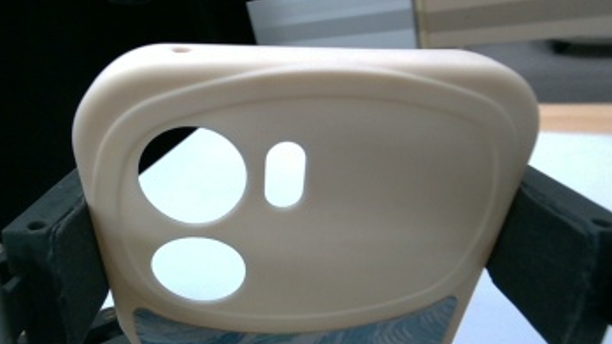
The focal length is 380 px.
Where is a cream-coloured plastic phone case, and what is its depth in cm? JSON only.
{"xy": [405, 121], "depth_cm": 6.5}
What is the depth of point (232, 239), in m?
0.07
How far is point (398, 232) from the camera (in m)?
0.07
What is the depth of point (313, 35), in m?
1.65
